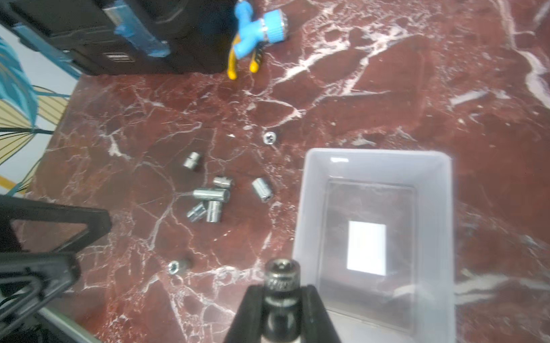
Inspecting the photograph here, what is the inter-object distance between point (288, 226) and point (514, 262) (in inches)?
8.01

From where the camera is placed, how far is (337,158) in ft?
0.686

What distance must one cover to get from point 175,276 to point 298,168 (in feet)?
0.688

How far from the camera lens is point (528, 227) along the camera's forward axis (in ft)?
0.632

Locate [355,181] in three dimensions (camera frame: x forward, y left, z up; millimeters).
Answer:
(251, -90, -10)

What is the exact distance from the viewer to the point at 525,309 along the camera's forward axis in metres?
0.181

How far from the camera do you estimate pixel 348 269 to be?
9.11 inches

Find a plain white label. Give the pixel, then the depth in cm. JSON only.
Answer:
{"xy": [367, 245], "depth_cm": 23.1}

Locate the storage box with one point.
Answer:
(373, 154)

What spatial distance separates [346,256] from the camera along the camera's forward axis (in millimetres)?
236

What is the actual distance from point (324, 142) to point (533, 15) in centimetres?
25.1

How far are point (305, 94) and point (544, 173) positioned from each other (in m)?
0.249

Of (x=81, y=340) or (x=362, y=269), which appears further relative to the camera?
(x=81, y=340)

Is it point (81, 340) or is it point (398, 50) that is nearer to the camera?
point (398, 50)

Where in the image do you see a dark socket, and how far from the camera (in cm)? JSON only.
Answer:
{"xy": [277, 272], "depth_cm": 8.6}

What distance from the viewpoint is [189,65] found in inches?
14.61

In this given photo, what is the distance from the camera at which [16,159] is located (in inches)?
20.36

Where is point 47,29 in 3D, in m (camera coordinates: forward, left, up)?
(0.375, 0.375, 0.218)

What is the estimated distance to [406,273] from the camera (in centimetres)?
21.4

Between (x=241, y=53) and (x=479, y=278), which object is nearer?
(x=479, y=278)
